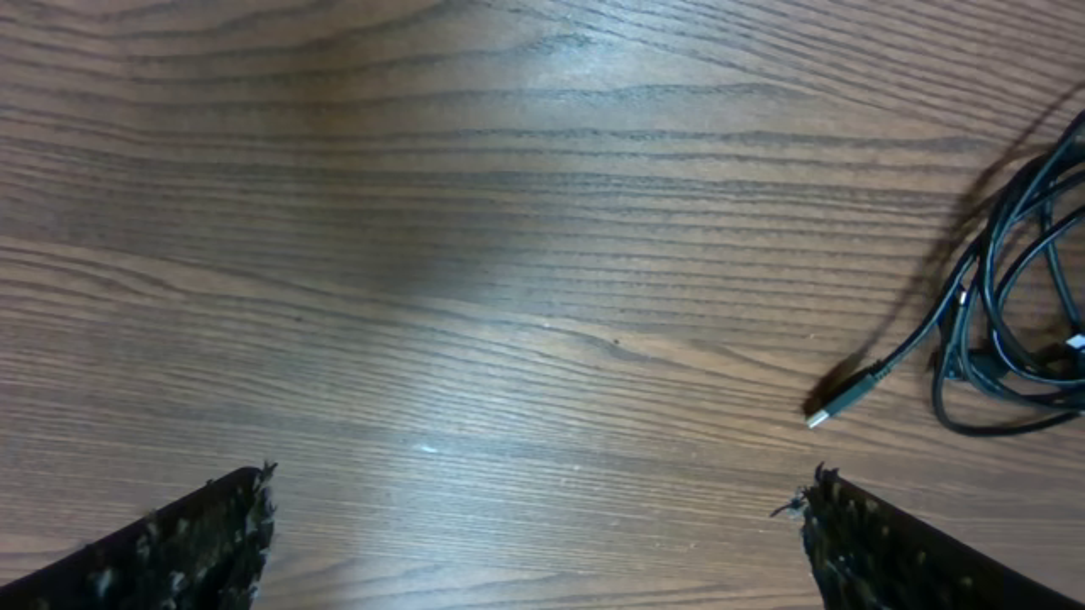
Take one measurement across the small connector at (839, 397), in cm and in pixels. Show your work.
Real span: about 4.5 cm
Edge pixels: (807, 421), (879, 370)
Span in pixels = sqrt((879 - 807)^2 + (421 - 370)^2) = 88 px
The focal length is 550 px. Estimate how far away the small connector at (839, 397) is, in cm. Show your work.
Depth = focal length * real span / span in pixels = 550 * 4.5 / 88 = 28.1 cm
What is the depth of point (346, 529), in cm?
29.7
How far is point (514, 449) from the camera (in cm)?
28.7
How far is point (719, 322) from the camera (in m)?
0.269
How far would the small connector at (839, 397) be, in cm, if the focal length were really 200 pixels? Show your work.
Depth = focal length * real span / span in pixels = 200 * 4.5 / 88 = 10.2 cm
